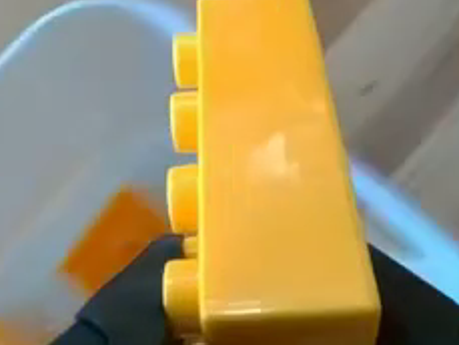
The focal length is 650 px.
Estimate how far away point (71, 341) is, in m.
0.069
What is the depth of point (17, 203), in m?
0.221
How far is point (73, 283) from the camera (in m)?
0.215
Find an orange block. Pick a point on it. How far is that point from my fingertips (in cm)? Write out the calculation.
Where the fingertips would meet: at (261, 272), depth ~ 11.0 cm
Orange block: at (127, 225), depth ~ 19.3 cm
Ahead = object depth - fingertip depth = 19.3 - 11.0 = 8.3 cm
Right of the fingertips ~ -3.2 cm
Down from the fingertips ~ 0.1 cm
Straight-line distance = sqrt(ahead**2 + right**2 + down**2) = sqrt(8.3**2 + (-3.2)**2 + 0.1**2) = 8.9 cm
